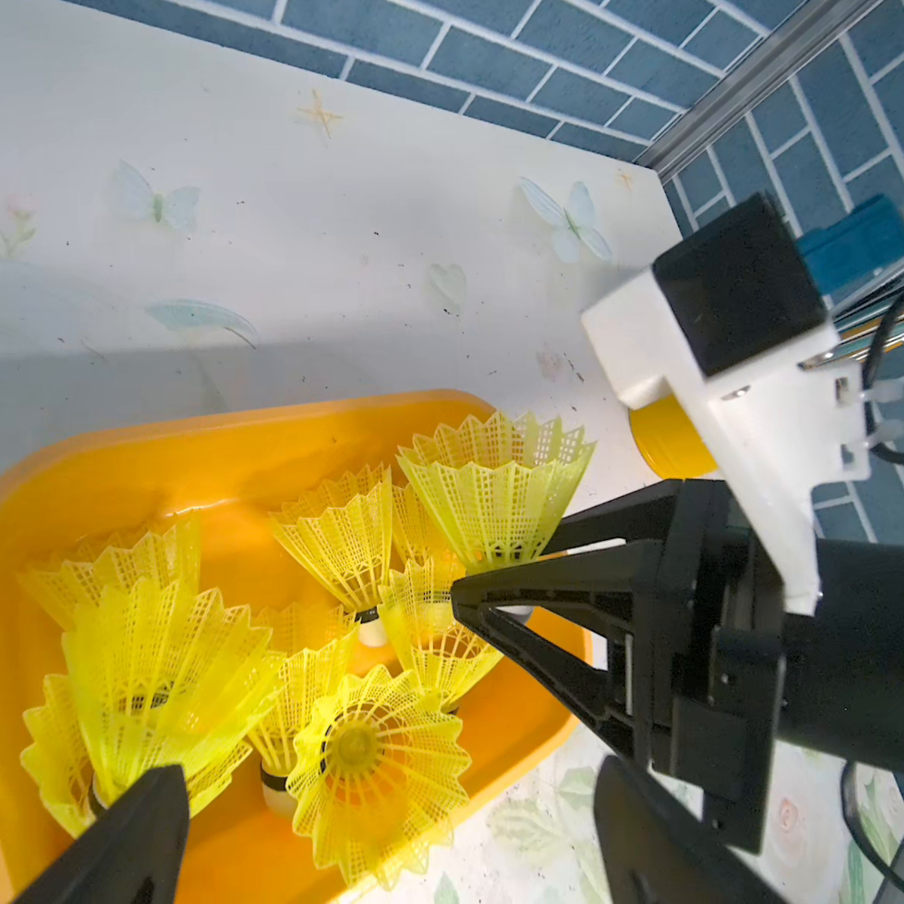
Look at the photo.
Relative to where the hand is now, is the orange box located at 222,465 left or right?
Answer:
Left, that's it.
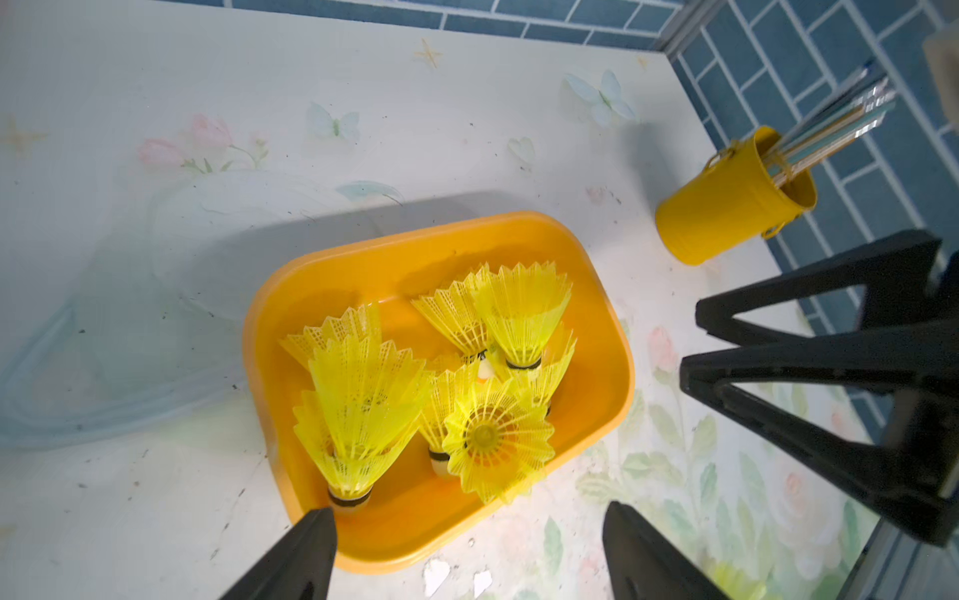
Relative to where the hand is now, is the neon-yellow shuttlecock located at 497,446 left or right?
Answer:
Right, that's it.
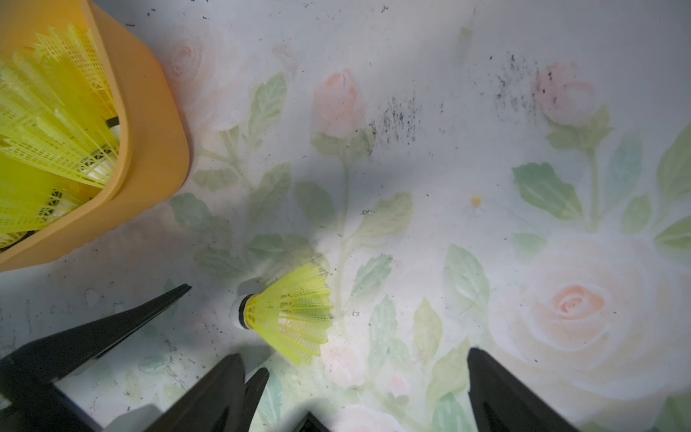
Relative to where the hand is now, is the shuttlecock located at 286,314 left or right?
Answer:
Left, that's it.
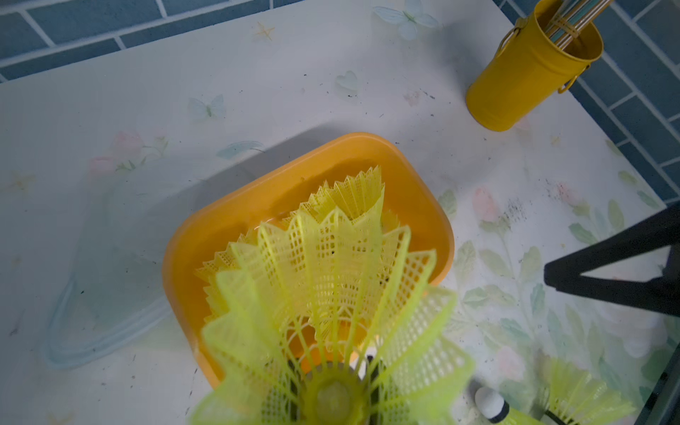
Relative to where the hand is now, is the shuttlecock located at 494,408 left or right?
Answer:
Right, that's it.
